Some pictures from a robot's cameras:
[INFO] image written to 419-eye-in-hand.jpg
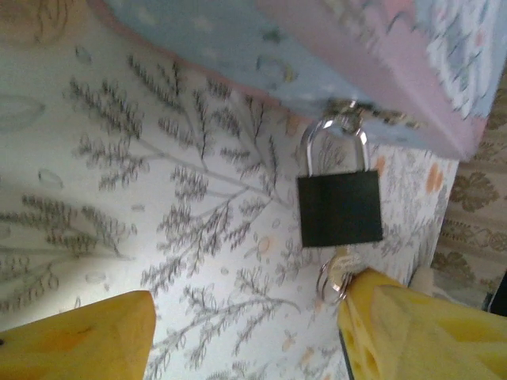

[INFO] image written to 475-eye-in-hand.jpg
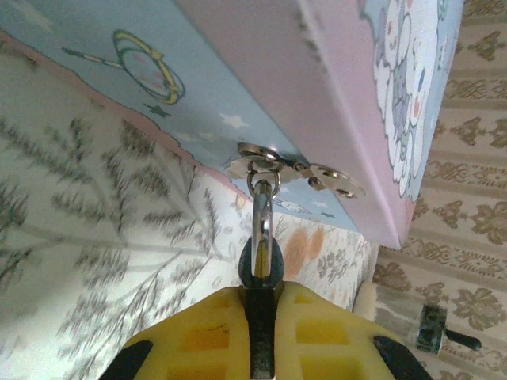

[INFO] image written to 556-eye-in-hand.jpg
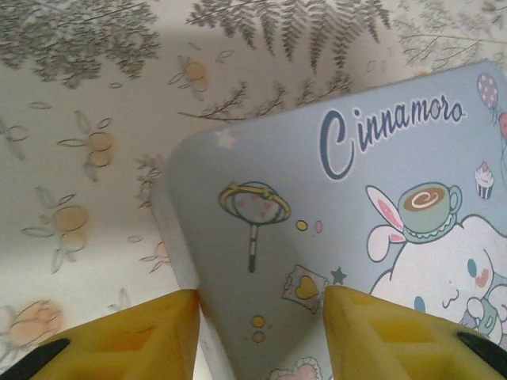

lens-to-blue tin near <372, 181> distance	11 cm.
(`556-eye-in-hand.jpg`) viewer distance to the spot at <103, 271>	14 cm.
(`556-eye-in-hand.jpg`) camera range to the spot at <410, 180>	11 cm.
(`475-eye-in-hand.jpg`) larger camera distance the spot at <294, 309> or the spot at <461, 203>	The spot at <461, 203>.
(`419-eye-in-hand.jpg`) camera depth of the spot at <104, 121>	10 cm.
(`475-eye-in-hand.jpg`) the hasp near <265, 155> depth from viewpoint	7 cm.
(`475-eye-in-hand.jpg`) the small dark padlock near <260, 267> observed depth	8 cm.
